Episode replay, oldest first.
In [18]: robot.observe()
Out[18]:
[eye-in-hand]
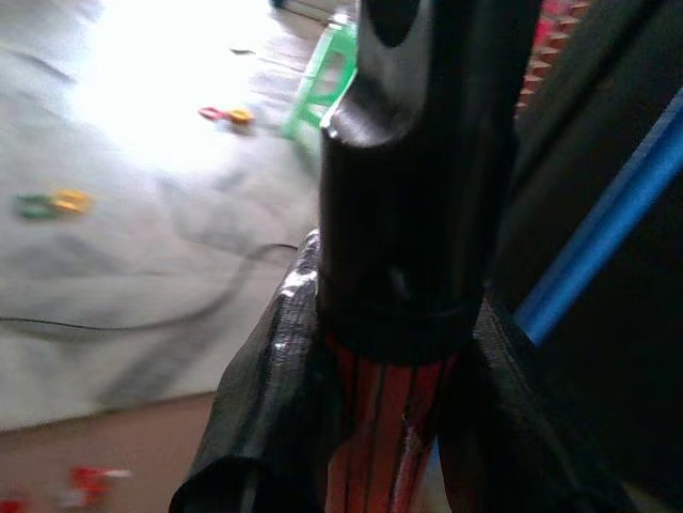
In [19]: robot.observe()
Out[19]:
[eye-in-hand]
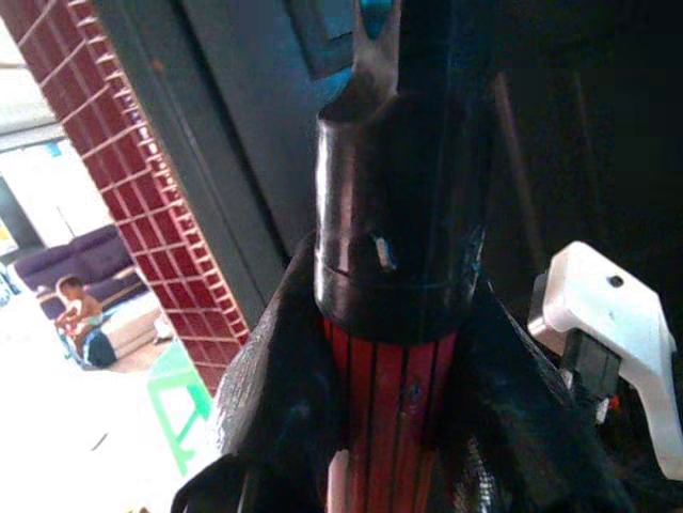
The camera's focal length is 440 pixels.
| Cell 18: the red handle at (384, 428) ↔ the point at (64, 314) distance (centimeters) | 93.4 |
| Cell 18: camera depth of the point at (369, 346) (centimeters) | 6.2 |
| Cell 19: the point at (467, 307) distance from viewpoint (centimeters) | 6.2 |
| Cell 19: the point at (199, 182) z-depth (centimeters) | 52.3 |
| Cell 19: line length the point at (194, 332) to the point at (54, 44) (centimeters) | 39.4 |
